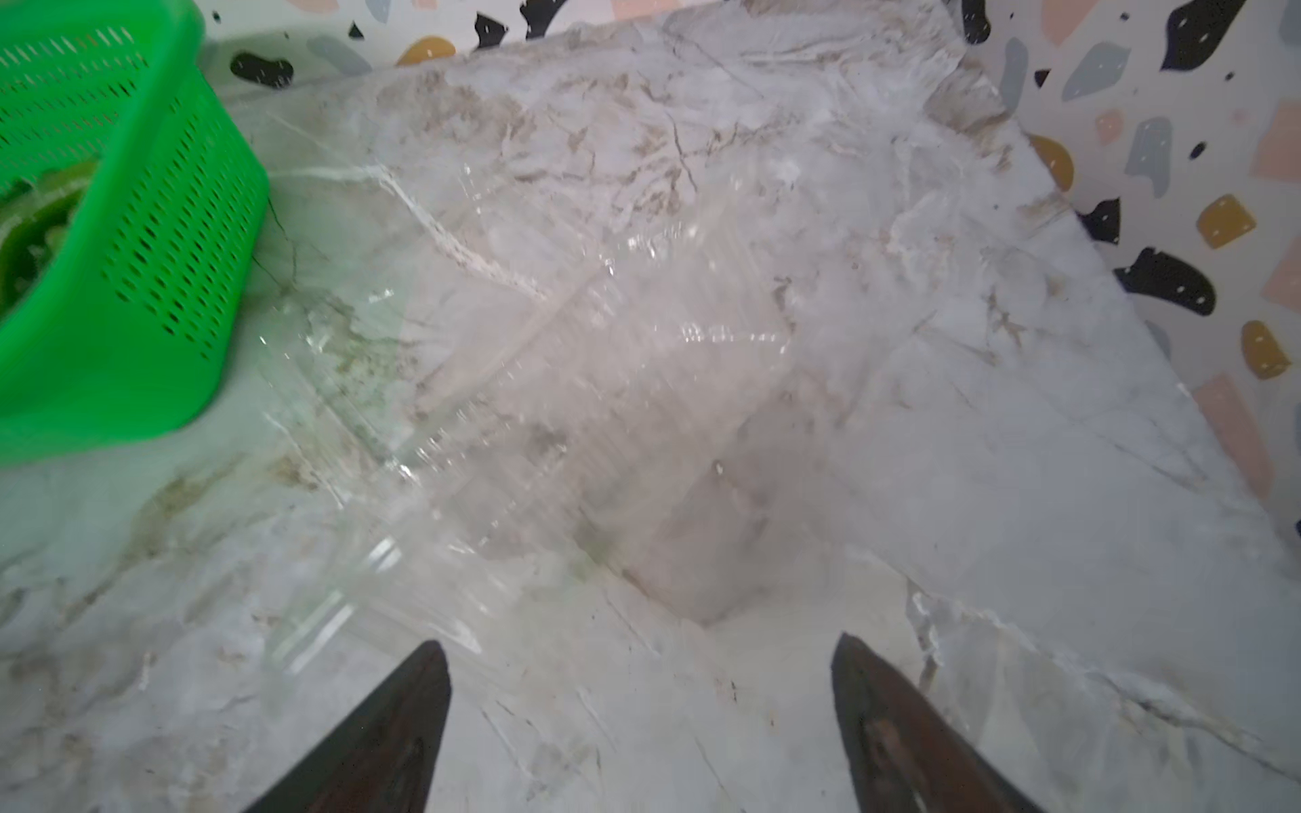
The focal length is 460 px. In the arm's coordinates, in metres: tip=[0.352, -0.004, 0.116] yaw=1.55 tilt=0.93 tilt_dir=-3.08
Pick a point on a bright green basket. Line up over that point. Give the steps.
Bright green basket: pixel (115, 337)
Where the gripper would land: (671, 657)
Offset right in the picture ≈ -0.239 m
Offset up in the picture ≈ 0.116 m
Picture right, in the arm's axes = (cos(yaw), sin(yaw)) = (cos(1.55), sin(1.55)) = (0.021, 1.000)
Picture up, in the arm's axes = (-sin(yaw), cos(yaw)) = (-1.000, 0.021)
Move = offset right · picture right + offset up · picture up = -0.239 · (0.021, 1.000) + 0.116 · (-1.000, 0.021) = (-0.121, -0.237) m
New position = tip + move = (0.352, -0.004) + (-0.121, -0.237) = (0.231, -0.241) m
Length of the move = √((-0.121)² + (-0.237)²) = 0.266 m
Lined up already (within 0.02 m)? 0.266 ≥ 0.02, so no
